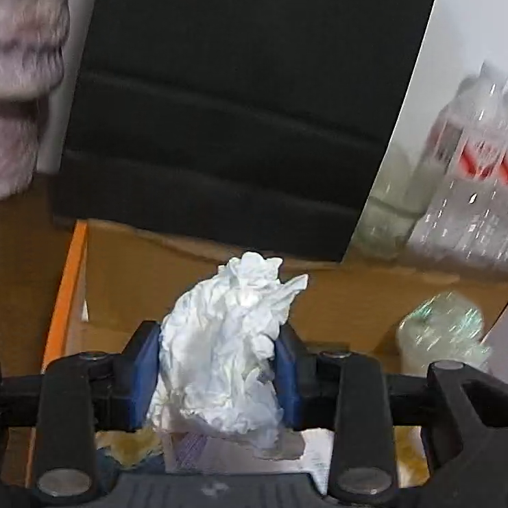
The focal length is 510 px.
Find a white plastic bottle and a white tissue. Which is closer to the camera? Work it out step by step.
White plastic bottle: at (472, 136), depth ≈ 48.4 cm
White tissue: at (220, 330), depth ≈ 12.3 cm
Depths: 12.3 < 48.4
Closer: white tissue
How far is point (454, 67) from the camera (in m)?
0.506
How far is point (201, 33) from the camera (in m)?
0.368
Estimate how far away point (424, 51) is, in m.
0.497
